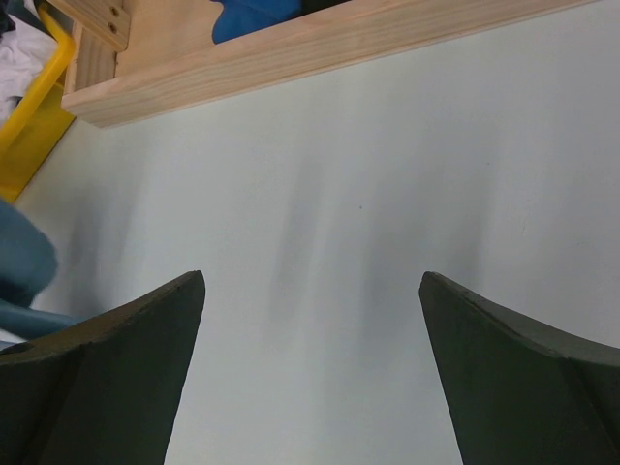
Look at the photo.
Question: Estimate the straight-line distance from the gripper tips to the wooden rack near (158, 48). Measure in m. Format: JSON
Answer: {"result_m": 0.401}

